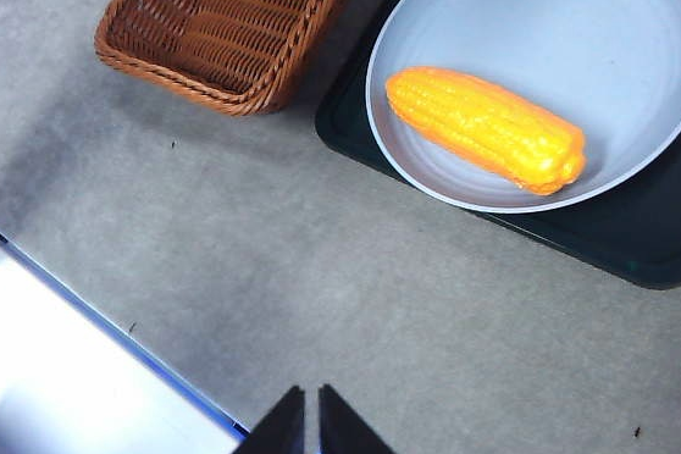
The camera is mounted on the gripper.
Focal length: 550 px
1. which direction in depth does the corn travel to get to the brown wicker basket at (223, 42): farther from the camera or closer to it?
farther
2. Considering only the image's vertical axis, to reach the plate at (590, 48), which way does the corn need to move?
up
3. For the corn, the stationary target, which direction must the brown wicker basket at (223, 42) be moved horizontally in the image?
right
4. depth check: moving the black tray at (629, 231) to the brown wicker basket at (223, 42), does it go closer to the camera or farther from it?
farther
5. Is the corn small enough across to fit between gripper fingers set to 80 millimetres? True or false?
true
